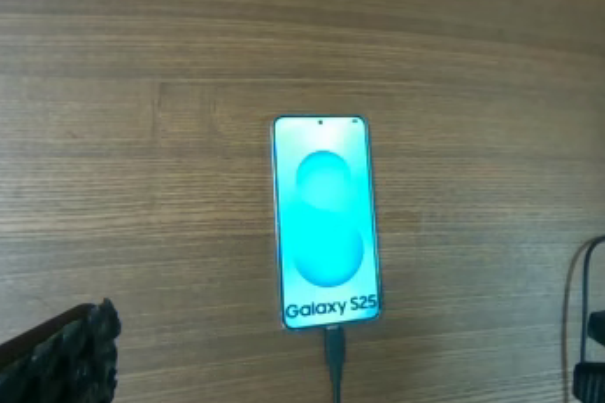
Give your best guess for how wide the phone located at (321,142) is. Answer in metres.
approx. 0.068 m
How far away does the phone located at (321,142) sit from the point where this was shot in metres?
approx. 0.406 m
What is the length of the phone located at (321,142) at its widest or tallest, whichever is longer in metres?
approx. 0.143 m
